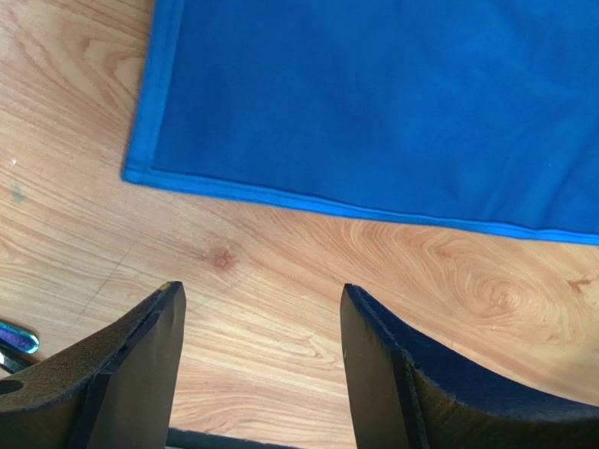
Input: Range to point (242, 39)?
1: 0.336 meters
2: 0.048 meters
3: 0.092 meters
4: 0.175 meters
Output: 4
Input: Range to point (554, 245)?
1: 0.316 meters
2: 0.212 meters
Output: 1
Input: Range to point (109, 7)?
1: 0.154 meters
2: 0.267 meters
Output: 1
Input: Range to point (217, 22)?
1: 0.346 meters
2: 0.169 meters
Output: 2
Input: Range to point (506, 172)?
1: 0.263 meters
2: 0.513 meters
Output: 1
